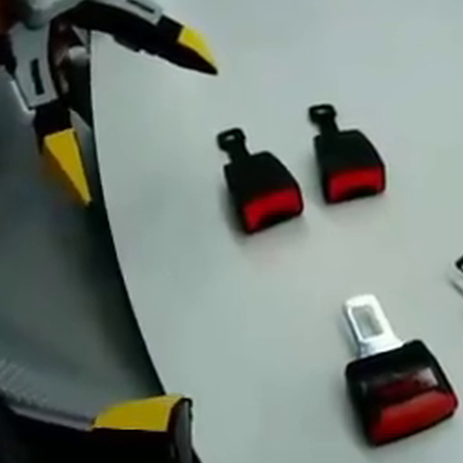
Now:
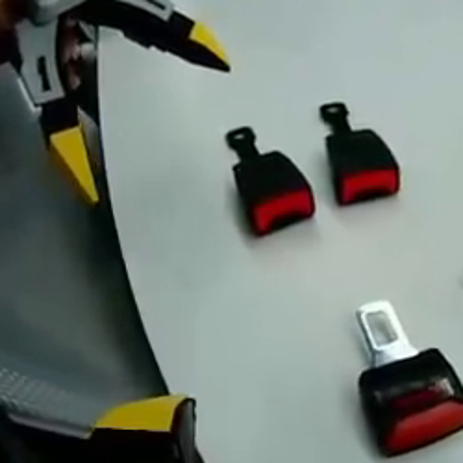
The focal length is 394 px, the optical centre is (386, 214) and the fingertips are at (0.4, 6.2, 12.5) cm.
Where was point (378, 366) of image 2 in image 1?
[364, 357]
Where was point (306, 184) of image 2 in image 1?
[294, 183]
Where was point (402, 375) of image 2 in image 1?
[387, 366]
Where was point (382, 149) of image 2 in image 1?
[369, 148]
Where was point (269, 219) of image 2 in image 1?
[259, 217]
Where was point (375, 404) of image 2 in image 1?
[361, 395]
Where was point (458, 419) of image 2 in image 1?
[442, 409]
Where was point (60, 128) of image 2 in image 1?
[53, 130]
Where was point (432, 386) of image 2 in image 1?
[416, 376]
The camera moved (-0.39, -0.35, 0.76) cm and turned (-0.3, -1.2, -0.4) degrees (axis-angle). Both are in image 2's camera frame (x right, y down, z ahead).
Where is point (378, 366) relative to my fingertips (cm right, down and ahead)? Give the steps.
Same point in image 1: (364, 357)
Lens distortion: small
Corrected for the turn = (364, 357) rotated by (0.3, 1.2, 0.4) degrees = (371, 354)
Shift in y = 354 - 366 = -12 px
Pixels from centre = 354 - 214 = 140 px
Depth = (focal length * move down - pixels from centre * move ahead) / shift = (394 * (-0.35) - 140 * 0.76) / (-12) = (-137.9 - 106.4) / (-12) = -244.3 / (-12) = 20.4 cm
Right of the camera ≈ -0.4 cm
Down from the camera ≈ 8.3 cm
Offset = (right, down, depth) - fingertips = (-0.4, 8.3, 20.4) - (0.4, 6.2, 12.5) = (-0.8, 2.1, 7.9) cm
Would closing now pinch that exact spot? no
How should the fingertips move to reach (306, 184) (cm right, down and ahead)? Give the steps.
Same point in image 1: (294, 183)
Lens distortion: small
Corrected for the turn = (294, 183) rotated by (0.3, 1.2, 0.4) degrees = (303, 180)
Shift in y = 180 - 184 = -4 px, too small to triangulate
Depth by eye ≈ 28.4 cm
Right of the camera = (x - centre x) * depth / focal length = (306 - 386) * 28.4 / 394 = -5.8 cm
Down from the camera = (y - centre y) * depth / focal length = (184 - 214) * 28.4 / 394 = -2.2 cm
Offset = (right, down, depth) - fingertips = (-5.8, -2.2, 28.4) - (0.4, 6.2, 12.5) = (-6.2, -8.4, 15.9) cm
Would closing now pinch that exact spot? no
